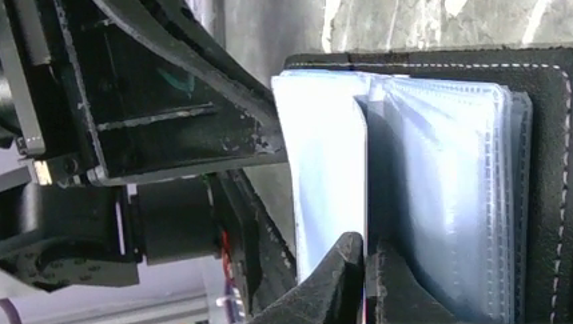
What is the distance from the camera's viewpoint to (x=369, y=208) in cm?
15.2

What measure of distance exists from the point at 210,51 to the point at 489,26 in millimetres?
157

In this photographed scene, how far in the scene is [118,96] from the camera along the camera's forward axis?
0.813 feet

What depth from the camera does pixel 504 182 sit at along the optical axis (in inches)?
3.79

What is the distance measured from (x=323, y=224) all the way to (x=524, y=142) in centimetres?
11.0

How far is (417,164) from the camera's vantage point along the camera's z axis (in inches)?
4.97

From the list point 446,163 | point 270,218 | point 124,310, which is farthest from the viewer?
point 124,310

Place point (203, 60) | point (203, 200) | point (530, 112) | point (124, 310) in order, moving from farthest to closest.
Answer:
point (124, 310)
point (203, 200)
point (203, 60)
point (530, 112)

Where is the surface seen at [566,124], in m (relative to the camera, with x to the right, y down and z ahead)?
(0.044, -0.006, 0.085)

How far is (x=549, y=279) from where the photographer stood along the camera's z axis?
0.093 metres

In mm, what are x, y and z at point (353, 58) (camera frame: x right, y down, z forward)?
(20, -31, 174)

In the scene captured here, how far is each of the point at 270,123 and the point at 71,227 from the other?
0.734 ft

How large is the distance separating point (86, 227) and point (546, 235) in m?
0.355

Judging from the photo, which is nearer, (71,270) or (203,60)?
(203,60)

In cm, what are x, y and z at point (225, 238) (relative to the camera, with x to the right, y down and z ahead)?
(-4.3, 5.6, 43.5)

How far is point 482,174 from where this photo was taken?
101mm

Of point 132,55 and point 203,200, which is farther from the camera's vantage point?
point 203,200

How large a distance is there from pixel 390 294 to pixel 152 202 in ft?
1.166

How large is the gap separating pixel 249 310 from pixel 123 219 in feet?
0.369

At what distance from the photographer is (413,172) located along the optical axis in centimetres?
12.9

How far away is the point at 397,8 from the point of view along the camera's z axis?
0.147 m

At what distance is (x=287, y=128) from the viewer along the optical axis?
0.687ft
